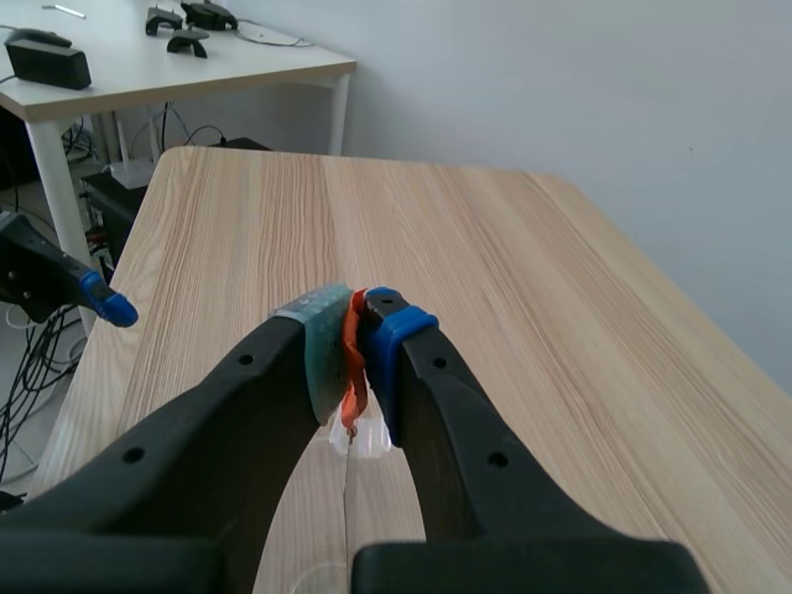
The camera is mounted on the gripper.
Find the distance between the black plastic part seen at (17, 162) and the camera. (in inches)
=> 69.0
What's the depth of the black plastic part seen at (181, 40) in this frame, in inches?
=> 37.3
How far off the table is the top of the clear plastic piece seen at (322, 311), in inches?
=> 8.5
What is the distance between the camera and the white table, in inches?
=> 33.2
